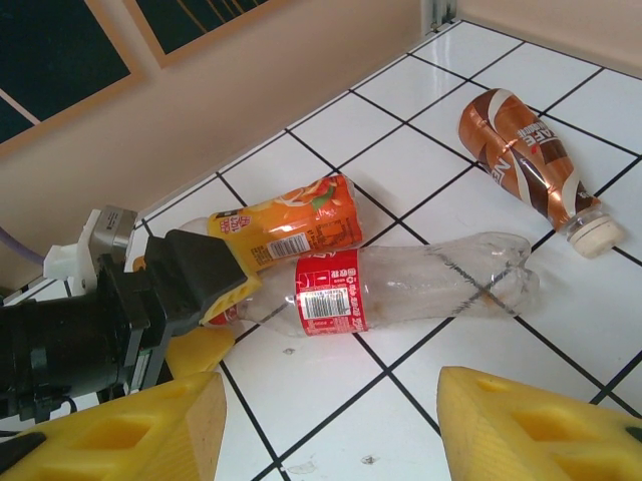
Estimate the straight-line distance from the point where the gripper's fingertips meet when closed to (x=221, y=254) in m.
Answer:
0.168

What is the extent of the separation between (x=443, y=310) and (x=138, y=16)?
409 millimetres

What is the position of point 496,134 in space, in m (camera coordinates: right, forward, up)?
(0.149, 0.336, 0.094)

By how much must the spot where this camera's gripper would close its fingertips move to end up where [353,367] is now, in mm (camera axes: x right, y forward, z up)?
(23, 208, -59)

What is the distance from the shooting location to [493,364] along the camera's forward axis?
0.918ft

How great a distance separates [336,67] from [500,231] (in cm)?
34.9

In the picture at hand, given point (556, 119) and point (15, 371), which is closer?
point (15, 371)

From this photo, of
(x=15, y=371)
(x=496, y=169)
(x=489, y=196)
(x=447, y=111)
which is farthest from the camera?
(x=447, y=111)

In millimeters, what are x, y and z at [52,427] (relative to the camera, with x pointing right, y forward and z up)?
(-45, 66, -31)

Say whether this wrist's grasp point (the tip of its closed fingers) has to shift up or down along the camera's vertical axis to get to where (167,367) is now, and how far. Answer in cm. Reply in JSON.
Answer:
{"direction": "down", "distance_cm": 4.8}

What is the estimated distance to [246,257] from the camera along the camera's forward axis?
330mm

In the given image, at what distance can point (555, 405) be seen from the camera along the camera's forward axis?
0.070m

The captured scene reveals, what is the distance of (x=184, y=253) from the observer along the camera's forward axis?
22.9 cm

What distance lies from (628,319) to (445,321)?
124 mm

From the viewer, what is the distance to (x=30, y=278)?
47.6 centimetres

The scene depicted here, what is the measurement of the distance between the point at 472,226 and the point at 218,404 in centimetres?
30.8

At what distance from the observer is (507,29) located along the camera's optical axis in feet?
1.709

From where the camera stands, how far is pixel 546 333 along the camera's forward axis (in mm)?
283

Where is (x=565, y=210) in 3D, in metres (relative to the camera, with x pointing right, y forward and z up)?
(0.188, 0.303, 0.026)

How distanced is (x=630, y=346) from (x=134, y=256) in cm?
44.0

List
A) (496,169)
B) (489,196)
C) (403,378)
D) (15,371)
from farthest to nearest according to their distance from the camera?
(489,196), (496,169), (403,378), (15,371)

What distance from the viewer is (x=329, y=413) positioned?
0.934ft

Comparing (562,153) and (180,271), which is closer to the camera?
(180,271)

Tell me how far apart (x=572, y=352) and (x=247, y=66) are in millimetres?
451

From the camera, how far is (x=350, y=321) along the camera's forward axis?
27.3cm

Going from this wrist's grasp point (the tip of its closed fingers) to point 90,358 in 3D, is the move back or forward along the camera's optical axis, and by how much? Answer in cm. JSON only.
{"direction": "forward", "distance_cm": 11.3}

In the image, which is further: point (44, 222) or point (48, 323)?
point (44, 222)
